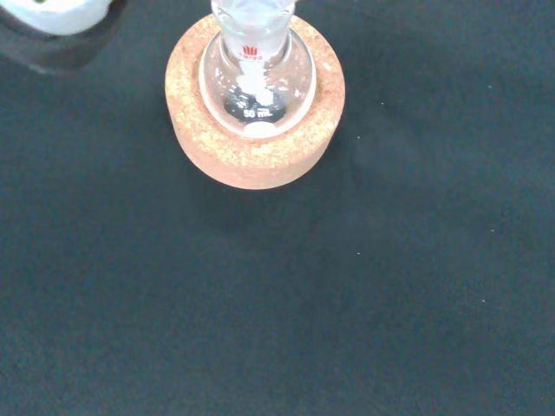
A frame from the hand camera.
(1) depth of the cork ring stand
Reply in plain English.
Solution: The depth is 221 mm.
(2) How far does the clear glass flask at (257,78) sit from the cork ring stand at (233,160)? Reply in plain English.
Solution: 35 mm or so.
